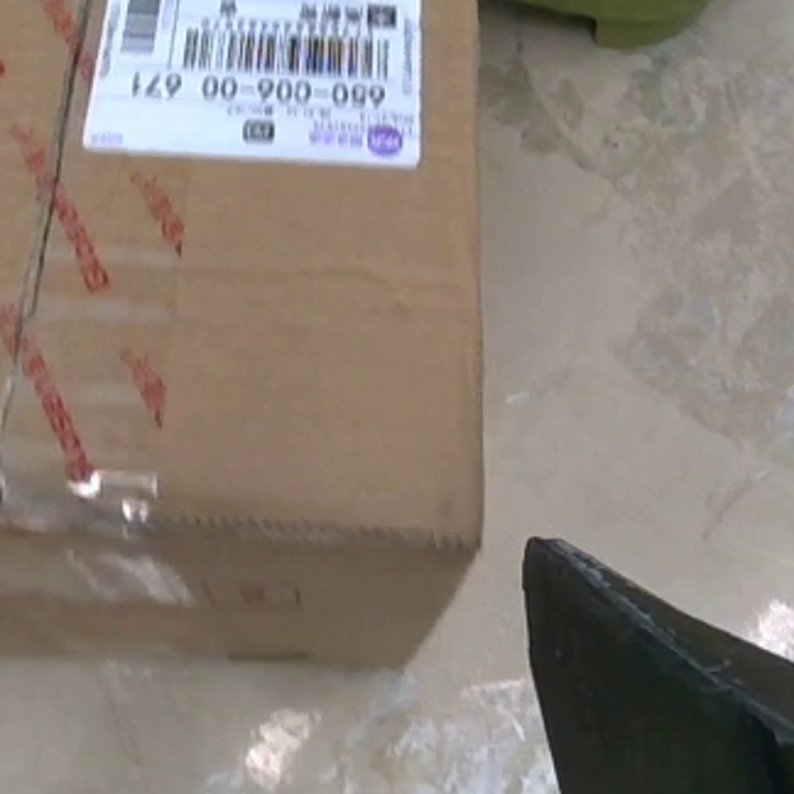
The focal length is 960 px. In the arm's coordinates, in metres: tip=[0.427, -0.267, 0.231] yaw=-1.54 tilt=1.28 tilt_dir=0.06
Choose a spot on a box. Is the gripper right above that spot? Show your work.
Box: at (64, 246)
Going straight down, the gripper lands at: (312, 718)
Error right in the image ≈ -0.042 m
Error up in the image ≈ 0.072 m
Image right, in the arm's axes = (cos(yaw), sin(yaw)) = (cos(-1.54), sin(-1.54)) = (0.031, -1.000)
Image up, in the arm's axes = (-sin(yaw), cos(yaw)) = (1.000, 0.031)
Move = error right * image right + error up * image up = -0.042 * (0.031, -1.000) + 0.072 * (1.000, 0.031) = (0.071, 0.044) m
New position = tip + move = (0.427, -0.267) + (0.071, 0.044) = (0.498, -0.223) m
Distance to move = sqrt(0.071^2 + 0.044^2) = 0.084 m
Lined up (within 0.02 m)? 0.084 >= 0.02, so no
